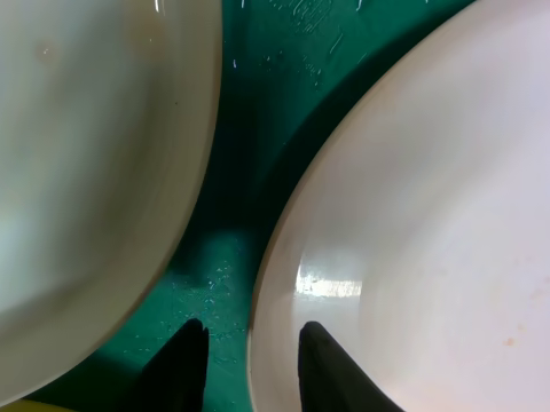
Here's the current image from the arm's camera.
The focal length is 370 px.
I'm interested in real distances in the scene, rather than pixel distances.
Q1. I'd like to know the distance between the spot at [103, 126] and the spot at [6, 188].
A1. approx. 3.0 cm

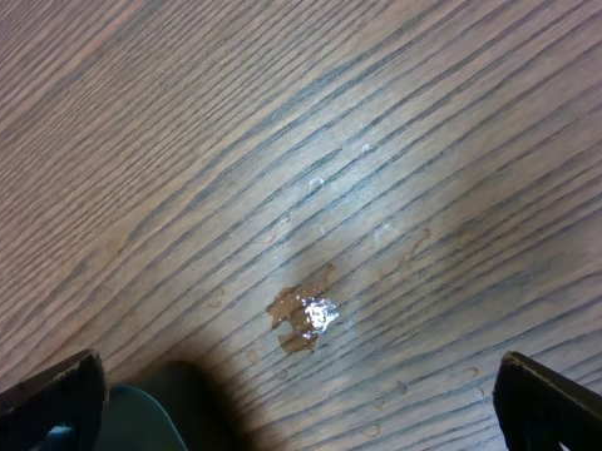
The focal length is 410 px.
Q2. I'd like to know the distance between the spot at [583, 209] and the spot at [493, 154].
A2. approx. 4.1 cm

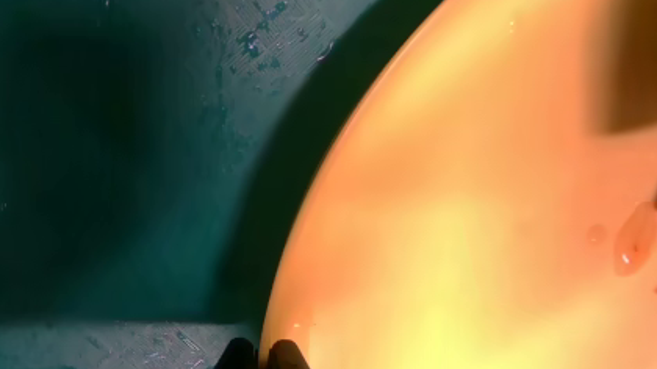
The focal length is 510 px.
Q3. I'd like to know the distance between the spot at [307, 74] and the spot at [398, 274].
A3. approx. 4.6 cm

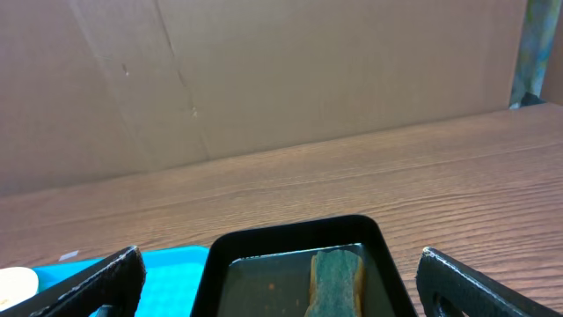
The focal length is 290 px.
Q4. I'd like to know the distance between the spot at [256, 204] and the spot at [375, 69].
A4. approx. 35.9 cm

